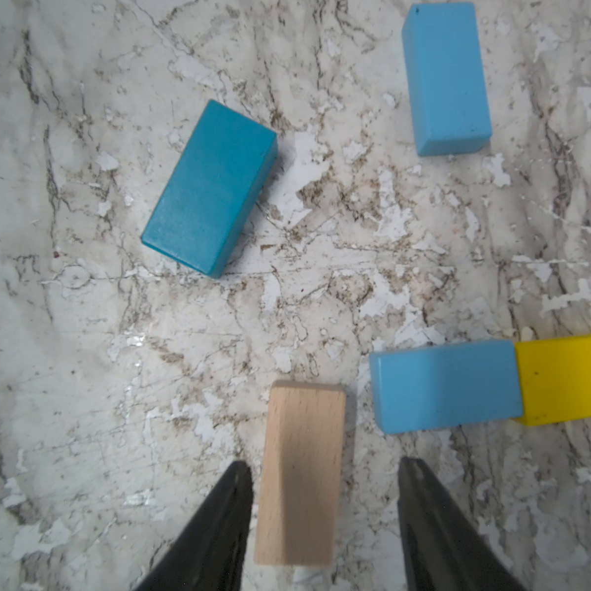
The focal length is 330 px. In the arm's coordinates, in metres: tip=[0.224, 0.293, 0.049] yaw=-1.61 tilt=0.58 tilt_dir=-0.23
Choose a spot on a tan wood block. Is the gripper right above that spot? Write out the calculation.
Tan wood block: at (301, 478)
Where the gripper would land: (309, 446)
Error right in the image ≈ -0.003 m
Error up in the image ≈ -0.010 m
Image right, in the arm's axes = (cos(yaw), sin(yaw)) = (cos(-1.61), sin(-1.61)) = (-0.039, -0.999)
Image up, in the arm's axes = (-sin(yaw), cos(yaw)) = (0.999, -0.039)
Move = error right · image right + error up · image up = -0.003 · (-0.039, -0.999) + (-0.010) · (0.999, -0.039) = (-0.010, 0.003) m
Target = tip + move = (0.224, 0.293) + (-0.010, 0.003) = (0.214, 0.296) m
Distance to move = √((-0.010)² + 0.003²) = 0.010 m
Lined up (within 0.02 m)? 0.010 < 0.02, so yes
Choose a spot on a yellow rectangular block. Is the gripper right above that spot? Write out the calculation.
Yellow rectangular block: at (583, 376)
Where the gripper would land: (309, 446)
Error right in the image ≈ 0.111 m
Error up in the image ≈ 0.024 m
Image right, in the arm's axes = (cos(yaw), sin(yaw)) = (cos(-1.61), sin(-1.61)) = (-0.039, -0.999)
Image up, in the arm's axes = (-sin(yaw), cos(yaw)) = (0.999, -0.039)
Move = error right · image right + error up · image up = 0.111 · (-0.039, -0.999) + 0.024 · (0.999, -0.039) = (0.020, -0.112) m
Target = tip + move = (0.224, 0.293) + (0.020, -0.112) = (0.244, 0.181) m
Distance to move = √(0.020² + (-0.112)²) = 0.114 m
Lined up (within 0.02 m)? 0.114 ≥ 0.02, so no
